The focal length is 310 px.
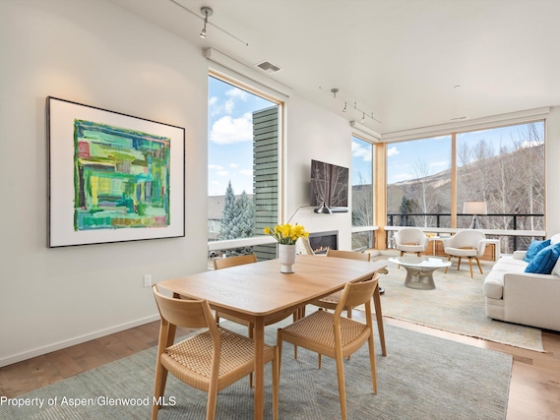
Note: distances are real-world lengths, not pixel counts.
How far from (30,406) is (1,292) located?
34.5 inches

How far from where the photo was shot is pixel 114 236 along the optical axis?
2.74 metres

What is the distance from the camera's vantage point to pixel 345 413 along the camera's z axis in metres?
1.63

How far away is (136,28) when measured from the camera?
292 cm

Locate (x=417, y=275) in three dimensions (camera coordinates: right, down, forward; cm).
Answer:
(198, 95, 452)

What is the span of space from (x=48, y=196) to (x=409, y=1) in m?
3.40

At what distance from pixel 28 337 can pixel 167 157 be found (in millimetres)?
1855

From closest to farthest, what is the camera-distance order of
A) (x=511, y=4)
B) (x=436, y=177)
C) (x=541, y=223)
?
(x=511, y=4), (x=541, y=223), (x=436, y=177)

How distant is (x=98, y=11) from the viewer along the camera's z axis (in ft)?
8.76

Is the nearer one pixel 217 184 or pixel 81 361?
pixel 81 361

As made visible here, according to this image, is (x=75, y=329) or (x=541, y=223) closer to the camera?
(x=75, y=329)

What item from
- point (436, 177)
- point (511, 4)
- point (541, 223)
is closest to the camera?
point (511, 4)

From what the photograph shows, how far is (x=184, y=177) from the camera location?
3.29m

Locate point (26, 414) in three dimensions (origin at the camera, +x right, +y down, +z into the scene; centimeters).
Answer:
(-140, 113, 170)

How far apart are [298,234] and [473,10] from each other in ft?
8.74

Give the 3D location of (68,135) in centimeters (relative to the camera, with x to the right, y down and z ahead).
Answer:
(-169, -60, 246)

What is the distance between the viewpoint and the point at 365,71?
163 inches

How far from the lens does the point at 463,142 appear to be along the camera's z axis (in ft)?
22.0

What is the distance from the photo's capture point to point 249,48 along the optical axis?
3.55 m

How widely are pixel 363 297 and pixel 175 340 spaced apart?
1.75 m

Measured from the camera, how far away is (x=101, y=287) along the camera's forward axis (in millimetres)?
2708

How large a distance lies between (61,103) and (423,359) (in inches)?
135

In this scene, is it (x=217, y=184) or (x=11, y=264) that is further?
(x=217, y=184)
